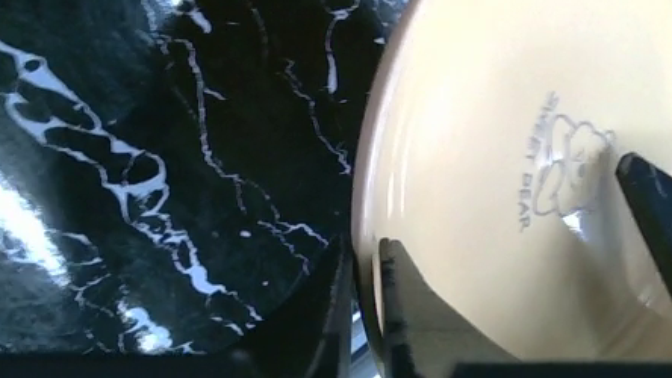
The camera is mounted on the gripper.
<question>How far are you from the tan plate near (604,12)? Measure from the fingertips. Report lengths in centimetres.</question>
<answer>10.9 cm.</answer>
